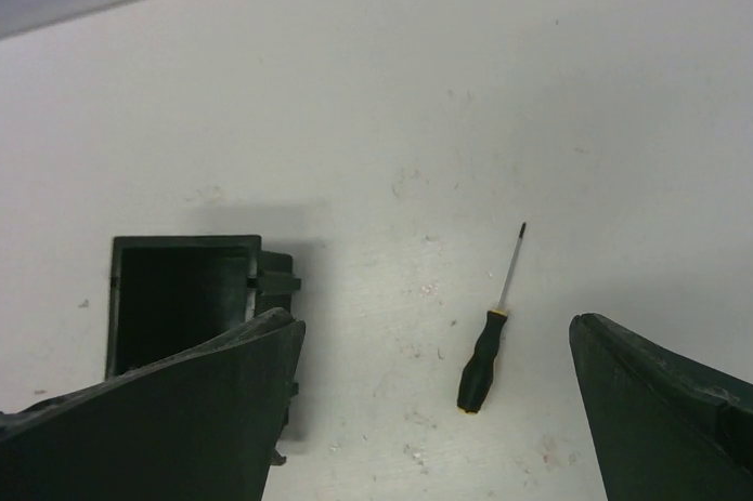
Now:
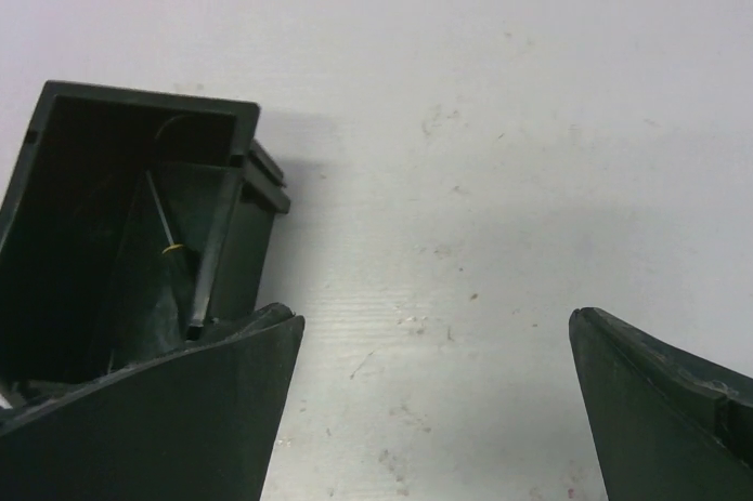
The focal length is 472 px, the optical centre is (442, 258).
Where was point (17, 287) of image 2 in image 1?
hidden
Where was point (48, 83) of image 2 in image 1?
[115, 239]
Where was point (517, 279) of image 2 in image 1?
[485, 304]
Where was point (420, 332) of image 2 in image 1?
[418, 356]
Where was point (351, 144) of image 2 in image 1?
[339, 215]
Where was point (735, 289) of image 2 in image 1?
[663, 284]
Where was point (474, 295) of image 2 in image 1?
[453, 322]
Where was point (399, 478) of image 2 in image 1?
[420, 463]
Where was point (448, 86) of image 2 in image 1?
[406, 149]
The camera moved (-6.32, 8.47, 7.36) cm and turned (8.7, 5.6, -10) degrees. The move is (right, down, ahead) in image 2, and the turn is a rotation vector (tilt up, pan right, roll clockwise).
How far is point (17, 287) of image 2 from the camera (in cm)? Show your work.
In image 1: hidden, so can't triangulate
Estimated depth ≈ 24.6 cm
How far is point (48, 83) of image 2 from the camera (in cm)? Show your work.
In image 1: (115, 239)
Lens distortion: small
Without the rotation = (115, 239) rotated by (-8.7, -5.6, 10) degrees = (46, 247)
Disparity in y = 247 - 83 = 164 px
Pixels from centre = 247 - 258 = -11 px
Depth = (focal length * move down - pixels from centre * move ahead) / disparity = (472 * 8.47 - (-11) * 7.36) / 164 = (3997.84 - (-80.96)) / 164 = 4078.8 / 164 = 24.9 cm
